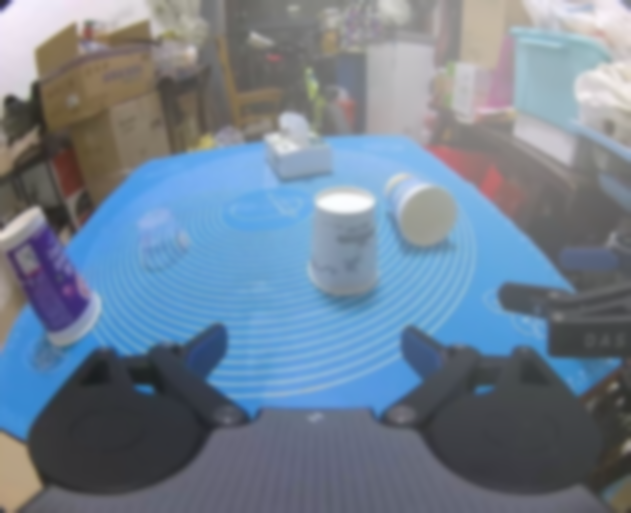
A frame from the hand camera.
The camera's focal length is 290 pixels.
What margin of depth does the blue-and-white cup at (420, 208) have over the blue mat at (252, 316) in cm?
Depth-wise, the blue-and-white cup at (420, 208) exceeds the blue mat at (252, 316) by 4.4 centimeters.
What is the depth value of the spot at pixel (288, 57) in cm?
The spot at pixel (288, 57) sits 133.9 centimeters from the camera.
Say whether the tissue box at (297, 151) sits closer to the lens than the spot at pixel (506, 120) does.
Yes.
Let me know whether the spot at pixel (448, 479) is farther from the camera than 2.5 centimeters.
Yes.
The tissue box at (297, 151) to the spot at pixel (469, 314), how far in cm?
The straight-line distance between the tissue box at (297, 151) and the spot at pixel (469, 314) is 34.2 centimeters.
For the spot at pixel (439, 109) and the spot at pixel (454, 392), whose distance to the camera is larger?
Of the two, the spot at pixel (439, 109) and the spot at pixel (454, 392), the farther is the spot at pixel (439, 109).
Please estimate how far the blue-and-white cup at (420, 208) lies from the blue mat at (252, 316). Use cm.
The actual distance between the blue-and-white cup at (420, 208) and the blue mat at (252, 316) is close to 19.3 centimeters.
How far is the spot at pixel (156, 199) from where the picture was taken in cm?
Measured from the camera, the spot at pixel (156, 199) is 44.5 centimeters away.
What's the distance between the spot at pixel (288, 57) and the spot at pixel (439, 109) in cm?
The distance of the spot at pixel (288, 57) from the spot at pixel (439, 109) is about 85.6 centimeters.
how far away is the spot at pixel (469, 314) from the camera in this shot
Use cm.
From the look of it, the spot at pixel (469, 314) is 22.9 centimeters from the camera.
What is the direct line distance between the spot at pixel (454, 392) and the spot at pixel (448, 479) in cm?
As the crow flies, the spot at pixel (454, 392) to the spot at pixel (448, 479) is 3.4 centimeters.
